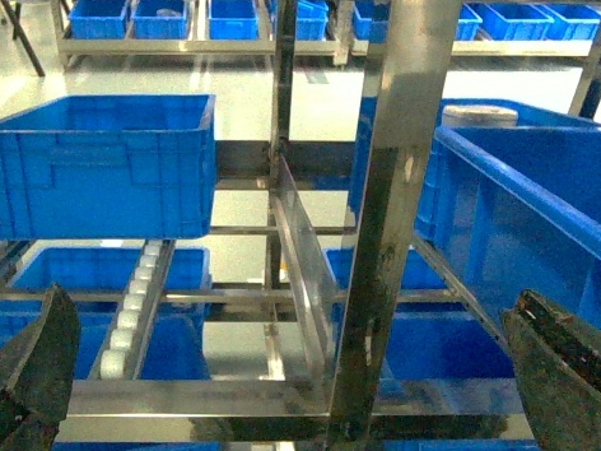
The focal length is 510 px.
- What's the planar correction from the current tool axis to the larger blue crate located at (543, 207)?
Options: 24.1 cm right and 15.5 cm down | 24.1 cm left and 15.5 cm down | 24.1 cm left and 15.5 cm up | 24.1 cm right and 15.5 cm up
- 24.1 cm right and 15.5 cm down
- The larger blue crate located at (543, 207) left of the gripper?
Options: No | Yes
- No
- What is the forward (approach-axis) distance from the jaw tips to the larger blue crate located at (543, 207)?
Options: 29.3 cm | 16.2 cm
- 29.3 cm
